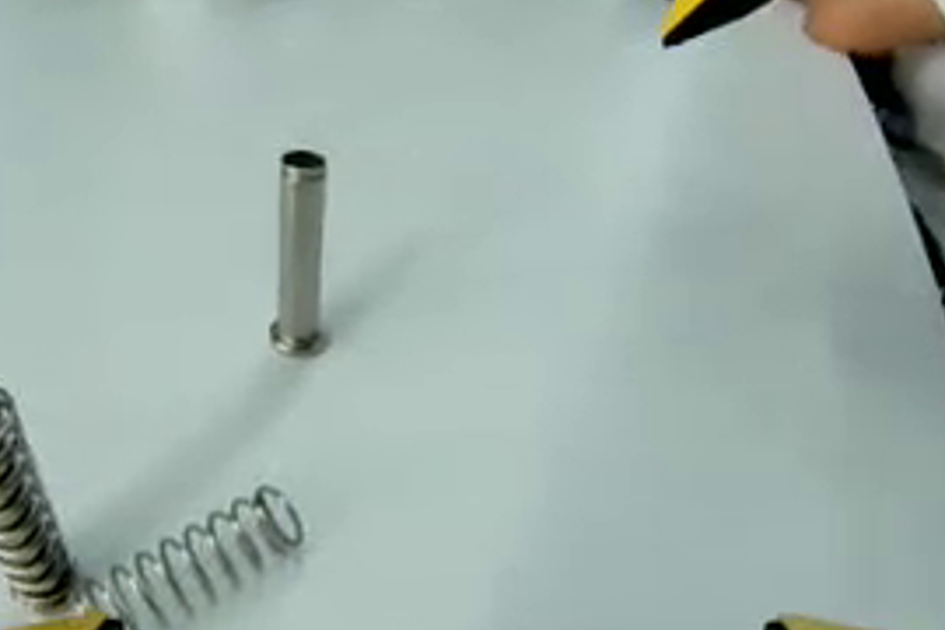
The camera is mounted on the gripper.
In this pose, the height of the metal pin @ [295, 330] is 5.7 centimetres.
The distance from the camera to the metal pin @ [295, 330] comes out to 20.5 centimetres.
